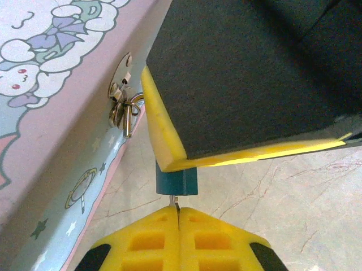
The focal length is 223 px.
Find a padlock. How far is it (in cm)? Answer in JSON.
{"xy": [176, 182], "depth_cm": 8.6}
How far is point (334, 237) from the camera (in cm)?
13.1
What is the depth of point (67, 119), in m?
0.066
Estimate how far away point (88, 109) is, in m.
0.073
